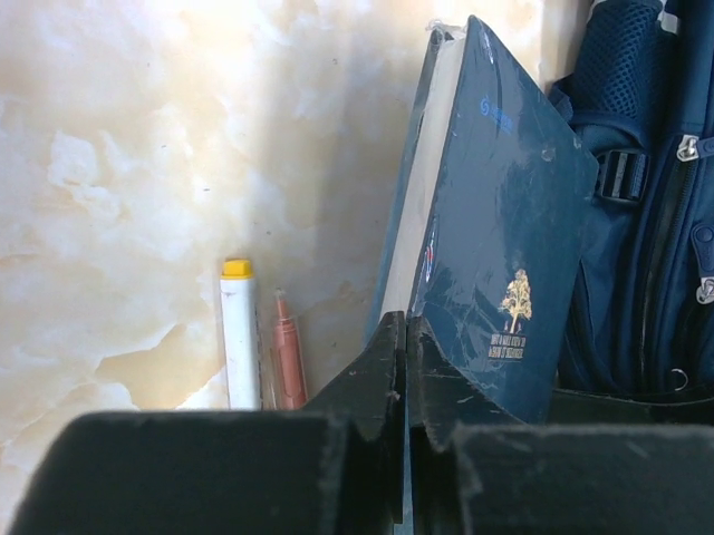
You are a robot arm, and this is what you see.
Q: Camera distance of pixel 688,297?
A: Around 9.7 in
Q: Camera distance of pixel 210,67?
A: Around 7.4 in
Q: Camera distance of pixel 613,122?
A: Around 9.6 in
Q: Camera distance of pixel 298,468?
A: Around 1.2 in
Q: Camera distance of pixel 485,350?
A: Around 7.3 in
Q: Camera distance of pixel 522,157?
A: Around 7.2 in
